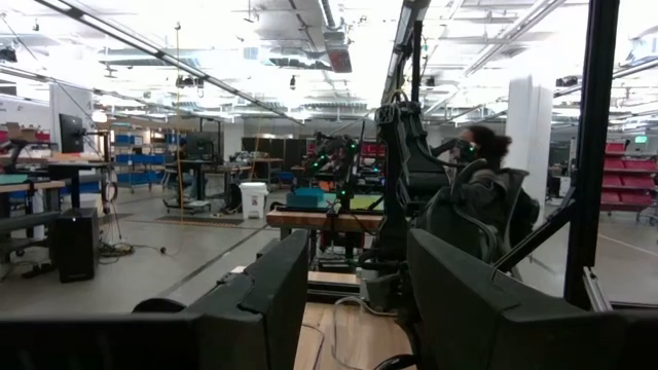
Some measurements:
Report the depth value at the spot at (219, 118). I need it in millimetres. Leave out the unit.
5837

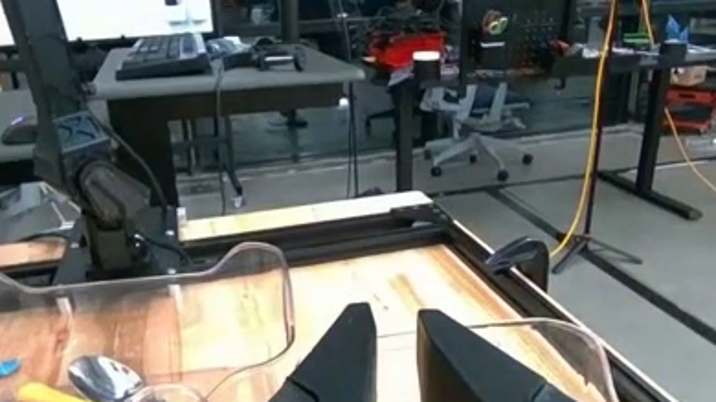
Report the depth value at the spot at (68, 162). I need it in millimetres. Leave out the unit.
551

